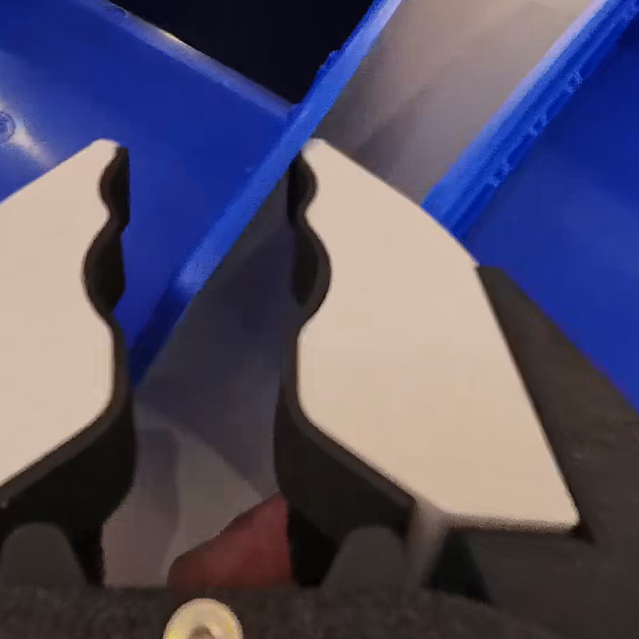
- point (176, 429) camera depth: 8 inches.
- point (508, 290) distance from lens: 4 inches.
- Euclidean distance point (169, 569) to point (171, 623): 5 inches.
- point (106, 469) to point (508, 290) dist: 2 inches.
- estimated depth of point (505, 370): 3 inches.
